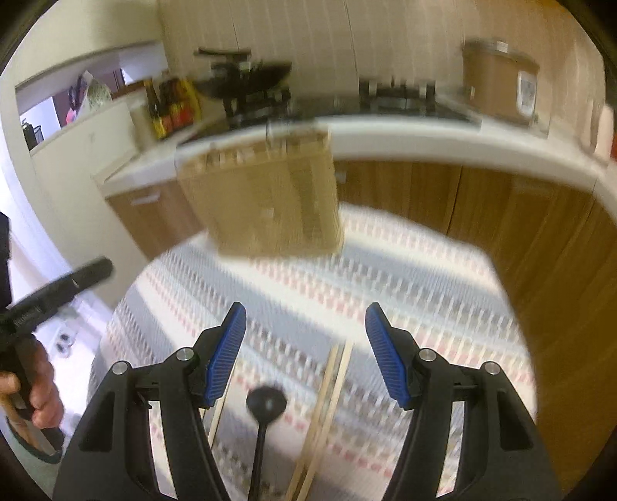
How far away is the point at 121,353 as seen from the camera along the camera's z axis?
243mm

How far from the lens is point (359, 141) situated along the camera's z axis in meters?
0.359

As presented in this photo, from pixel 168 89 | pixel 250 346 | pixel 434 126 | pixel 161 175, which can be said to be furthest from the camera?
pixel 168 89

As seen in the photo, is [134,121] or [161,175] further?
[134,121]

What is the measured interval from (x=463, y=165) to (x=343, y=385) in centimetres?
41.7

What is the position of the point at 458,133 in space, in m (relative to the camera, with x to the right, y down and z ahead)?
(0.264, -0.206, 0.316)

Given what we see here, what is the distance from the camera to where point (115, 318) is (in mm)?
292

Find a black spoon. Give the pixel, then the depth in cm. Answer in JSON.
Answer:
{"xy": [266, 405], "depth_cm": 17.8}

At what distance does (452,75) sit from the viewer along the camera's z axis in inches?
23.54

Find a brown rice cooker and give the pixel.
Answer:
[498, 81]

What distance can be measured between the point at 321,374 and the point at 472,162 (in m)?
0.417

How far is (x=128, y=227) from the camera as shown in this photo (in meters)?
0.667

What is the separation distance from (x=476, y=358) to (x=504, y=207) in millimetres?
399

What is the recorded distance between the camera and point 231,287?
299mm

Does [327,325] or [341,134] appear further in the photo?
[341,134]

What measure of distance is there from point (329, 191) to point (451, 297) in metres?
0.178

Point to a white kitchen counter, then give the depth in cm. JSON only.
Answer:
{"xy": [424, 141], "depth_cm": 33.1}

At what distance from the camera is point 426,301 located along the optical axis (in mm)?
229

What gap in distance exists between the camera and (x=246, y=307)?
0.893ft

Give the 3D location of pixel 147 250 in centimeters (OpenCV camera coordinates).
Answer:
(-60.3, 0.0, 74.8)
